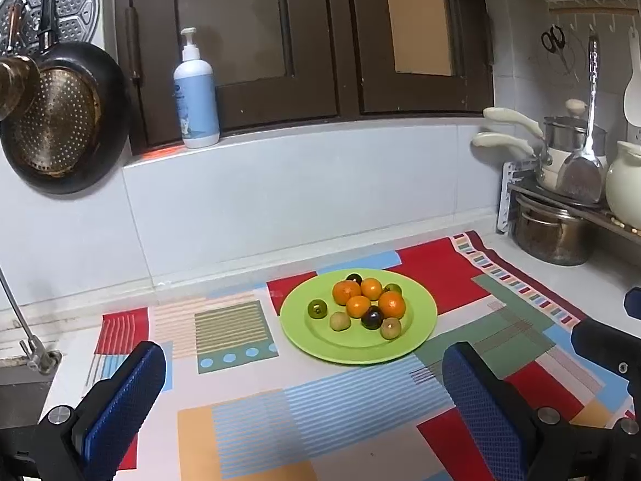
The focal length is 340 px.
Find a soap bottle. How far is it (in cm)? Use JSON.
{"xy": [193, 77], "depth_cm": 41.7}
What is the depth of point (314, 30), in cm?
49.2
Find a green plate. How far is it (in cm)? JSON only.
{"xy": [357, 345], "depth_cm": 41.2}
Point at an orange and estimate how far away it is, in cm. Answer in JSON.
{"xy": [391, 303], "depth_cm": 43.7}
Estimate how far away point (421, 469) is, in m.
0.247
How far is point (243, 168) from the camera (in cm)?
49.1
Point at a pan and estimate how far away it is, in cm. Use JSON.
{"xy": [71, 134], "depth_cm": 35.5}
